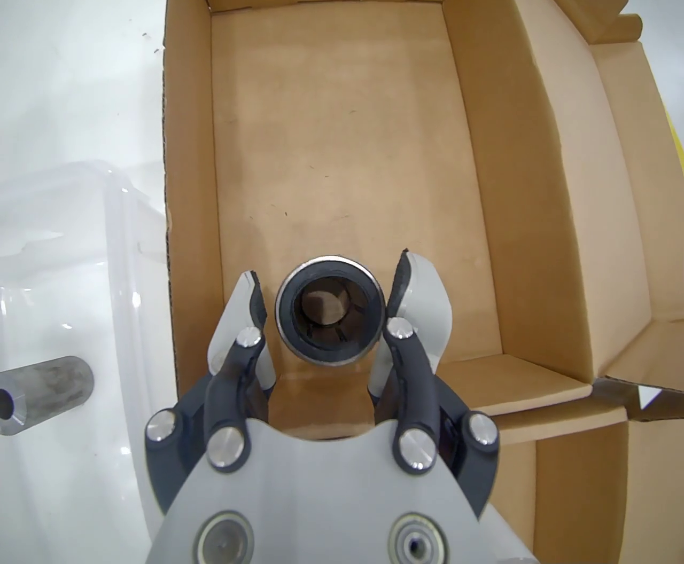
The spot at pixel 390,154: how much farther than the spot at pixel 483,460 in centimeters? 13.5 cm
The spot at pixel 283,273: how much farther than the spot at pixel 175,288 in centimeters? 6.4 cm
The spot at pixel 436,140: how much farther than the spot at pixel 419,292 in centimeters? 9.9 cm
